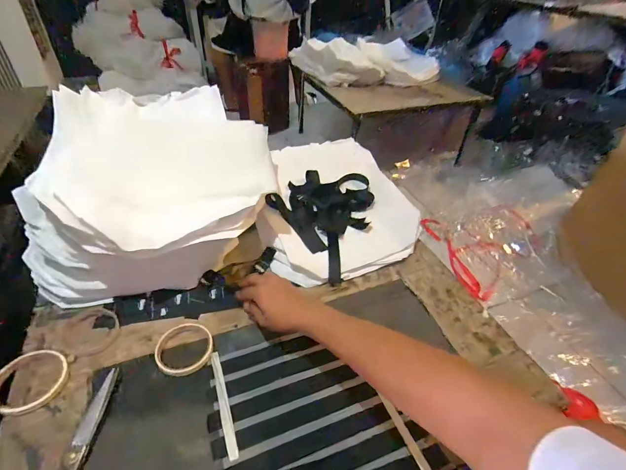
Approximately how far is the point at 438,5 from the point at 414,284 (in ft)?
7.12

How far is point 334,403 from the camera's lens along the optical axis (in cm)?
46.8

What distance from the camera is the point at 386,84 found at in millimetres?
1724

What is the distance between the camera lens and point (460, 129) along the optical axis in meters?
1.63

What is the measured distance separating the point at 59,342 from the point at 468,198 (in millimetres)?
1455

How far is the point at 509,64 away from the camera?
6.156 feet

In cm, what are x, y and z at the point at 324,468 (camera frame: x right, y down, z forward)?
(1.5, 30.4, 41.8)

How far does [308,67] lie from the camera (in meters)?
1.57

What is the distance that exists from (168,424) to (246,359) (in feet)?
0.43

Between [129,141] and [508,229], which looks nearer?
[129,141]

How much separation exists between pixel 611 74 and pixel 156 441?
2.42 meters

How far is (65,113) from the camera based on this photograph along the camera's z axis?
0.65 m

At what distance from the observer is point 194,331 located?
53.1 centimetres

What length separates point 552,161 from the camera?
1595mm

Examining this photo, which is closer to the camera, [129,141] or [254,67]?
[129,141]

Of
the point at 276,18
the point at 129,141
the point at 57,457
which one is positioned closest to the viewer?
the point at 57,457

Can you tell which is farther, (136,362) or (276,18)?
(276,18)

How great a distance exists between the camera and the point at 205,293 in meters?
0.60

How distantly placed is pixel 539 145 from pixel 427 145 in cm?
55.6

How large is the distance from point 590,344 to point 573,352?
49 mm

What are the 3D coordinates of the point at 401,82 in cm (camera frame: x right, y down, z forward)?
(45.1, -77.4, 162.8)

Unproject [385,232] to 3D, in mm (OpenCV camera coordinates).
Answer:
(164, -6, 723)

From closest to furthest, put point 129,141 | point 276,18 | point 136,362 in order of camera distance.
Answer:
point 136,362 → point 129,141 → point 276,18
